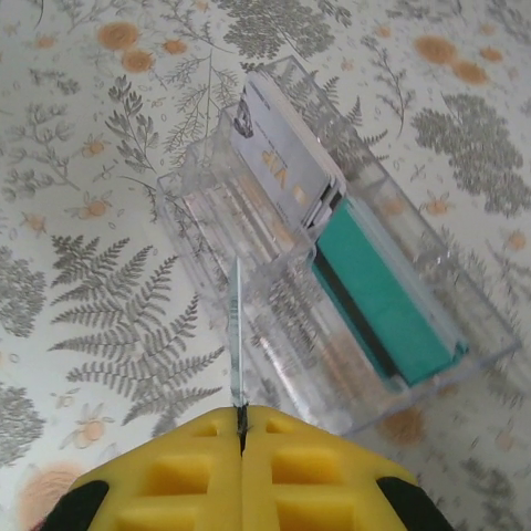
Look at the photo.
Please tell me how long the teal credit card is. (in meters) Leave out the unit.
0.087
